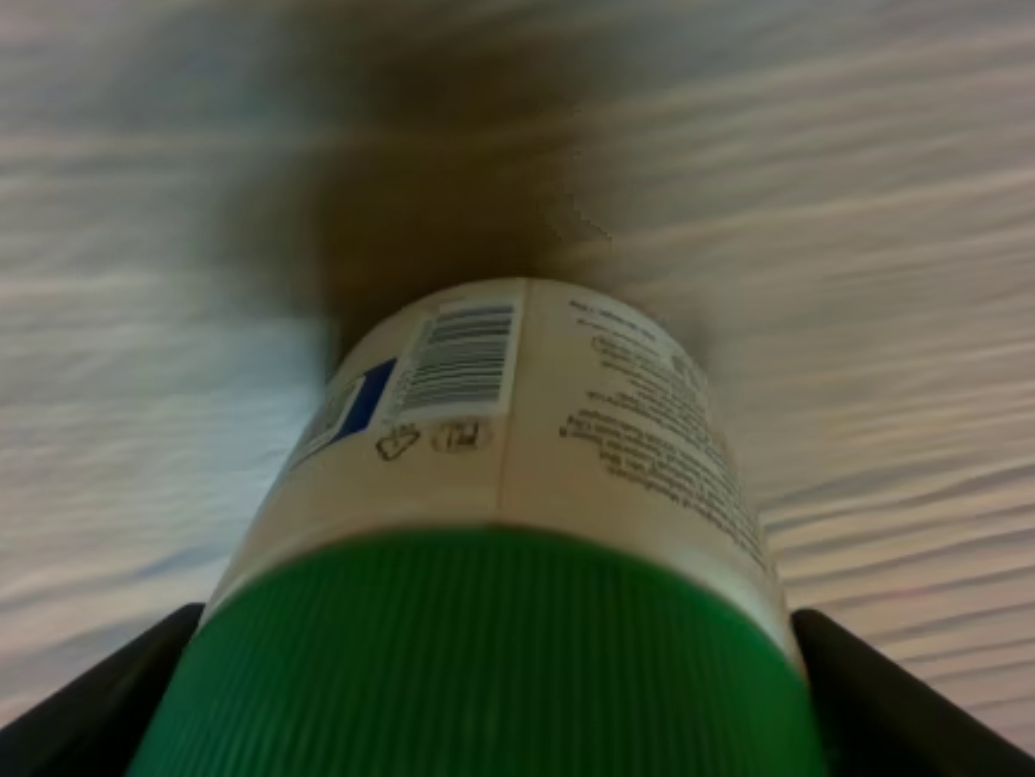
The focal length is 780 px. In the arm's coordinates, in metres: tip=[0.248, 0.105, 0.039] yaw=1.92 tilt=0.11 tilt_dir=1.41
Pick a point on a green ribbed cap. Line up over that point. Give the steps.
Green ribbed cap: at (493, 661)
Spot straight below the gripper: (485, 436)
Error right in the picture ≈ -0.003 m
Error up in the picture ≈ 0.029 m, ignoring height (the point only appears below the landing spot because of the viewpoint)
Picture right, in the arm's axes = (cos(yaw), sin(yaw)) = (cos(1.92), sin(1.92)) = (-0.342, 0.940)
Picture up, in the arm's axes = (-sin(yaw), cos(yaw)) = (-0.940, -0.342)
Move = error right · picture right + error up · picture up = -0.003 · (-0.342, 0.940) + 0.029 · (-0.940, -0.342) = (-0.026, -0.013) m
Goal = tip + move = (0.248, 0.105) + (-0.026, -0.013) = (0.222, 0.092) m
Distance to move = √((-0.026)² + (-0.013)²) = 0.029 m
Lined up to begin with (within 0.02 m)? 0.029 ≥ 0.02, so no
